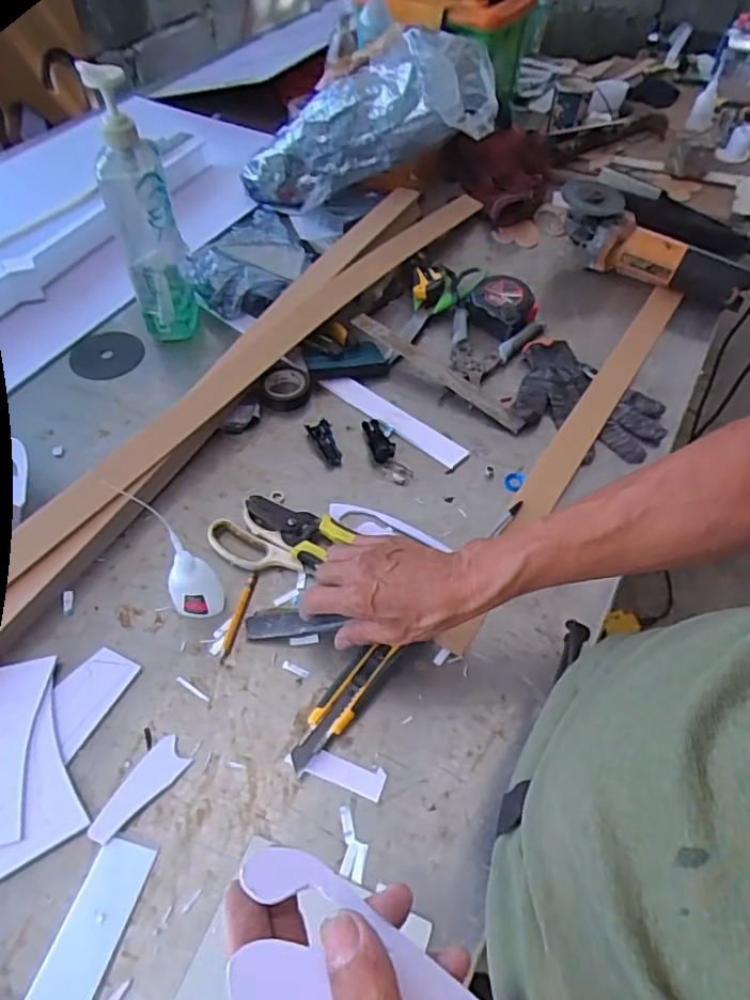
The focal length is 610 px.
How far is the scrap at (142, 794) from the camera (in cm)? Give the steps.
Edge pixels: (177, 750), (89, 839)
Physical size ≈ 9.5 cm
Apparent size = √((177 − 89)² + (839 − 750)²) = 125 px
Depth = focal length × physical size ÷ apparent size = 610 × 9.5 ÷ 125 = 46.4 cm
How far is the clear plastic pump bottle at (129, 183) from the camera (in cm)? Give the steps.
Edge pixels: (99, 64), (177, 342)
Physical size ≈ 32.4 cm
Apparent size = √((177 − 99)² + (342 − 64)²) = 289 px
Depth = focal length × physical size ÷ apparent size = 610 × 32.4 ÷ 289 = 68.4 cm
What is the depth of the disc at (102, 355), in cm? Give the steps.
Edge pixels: (69, 365), (144, 346)
Physical size ≈ 9.7 cm
Apparent size = √((144 − 69)² + (365 − 346)²) = 77 px
Depth = focal length × physical size ÷ apparent size = 610 × 9.7 ÷ 77 = 76.8 cm
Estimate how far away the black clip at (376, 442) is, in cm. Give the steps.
Edge pixels: (370, 419), (387, 464)
Physical size ≈ 5.3 cm
Apparent size = √((387 − 370)² + (464 − 419)²) = 48 px
Depth = focal length × physical size ÷ apparent size = 610 × 5.3 ÷ 48 = 67.4 cm
